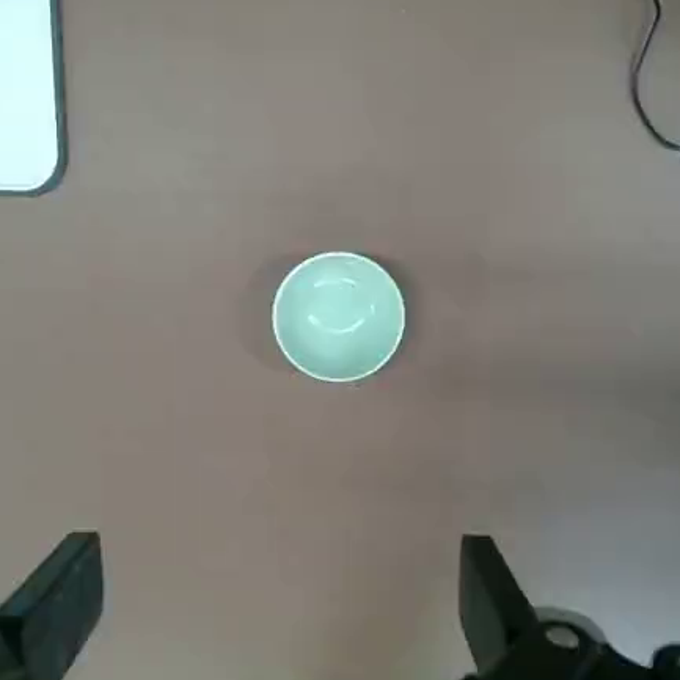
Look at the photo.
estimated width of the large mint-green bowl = 12.3cm.
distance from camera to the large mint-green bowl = 58.9cm.
